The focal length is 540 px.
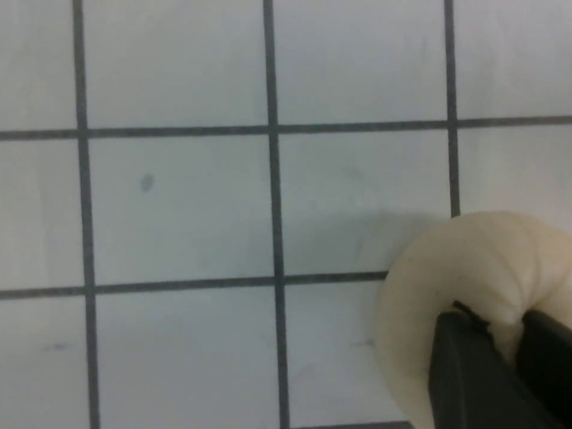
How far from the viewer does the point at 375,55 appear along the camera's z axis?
14.6cm

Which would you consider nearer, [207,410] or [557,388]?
[557,388]

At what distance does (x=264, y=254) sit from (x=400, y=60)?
64 mm

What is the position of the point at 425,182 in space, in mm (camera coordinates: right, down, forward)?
(38, -9, 146)

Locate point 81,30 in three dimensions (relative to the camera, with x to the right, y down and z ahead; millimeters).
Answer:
(-53, -48, 140)

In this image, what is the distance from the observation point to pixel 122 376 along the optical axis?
0.458 feet

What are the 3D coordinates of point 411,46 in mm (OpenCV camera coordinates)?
(34, -45, 147)

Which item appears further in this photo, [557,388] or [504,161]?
[504,161]

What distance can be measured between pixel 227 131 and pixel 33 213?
0.054 metres

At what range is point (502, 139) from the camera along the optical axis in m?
0.148

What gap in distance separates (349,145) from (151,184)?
54 mm

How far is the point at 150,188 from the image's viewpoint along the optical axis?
14.1 centimetres

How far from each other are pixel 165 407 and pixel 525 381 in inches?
3.44

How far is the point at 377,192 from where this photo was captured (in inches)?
5.72

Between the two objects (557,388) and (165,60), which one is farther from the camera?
(165,60)

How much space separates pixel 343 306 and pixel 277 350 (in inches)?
0.83

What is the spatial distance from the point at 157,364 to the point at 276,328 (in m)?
0.033

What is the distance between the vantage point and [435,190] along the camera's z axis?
0.146 metres

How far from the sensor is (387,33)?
146mm

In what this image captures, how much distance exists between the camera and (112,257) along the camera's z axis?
0.140 metres

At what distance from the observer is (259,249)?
0.143m
